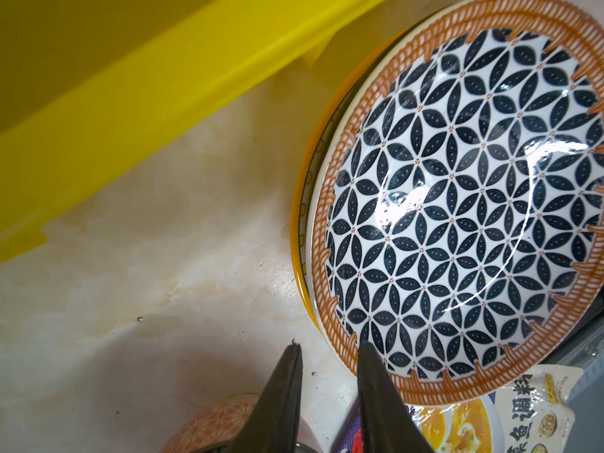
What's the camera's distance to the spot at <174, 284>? 165 millimeters
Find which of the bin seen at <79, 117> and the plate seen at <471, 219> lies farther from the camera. The plate
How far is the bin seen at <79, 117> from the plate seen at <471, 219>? 189 millimeters
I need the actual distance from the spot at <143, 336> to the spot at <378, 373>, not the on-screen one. 155 millimeters
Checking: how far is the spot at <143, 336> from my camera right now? 171 millimeters
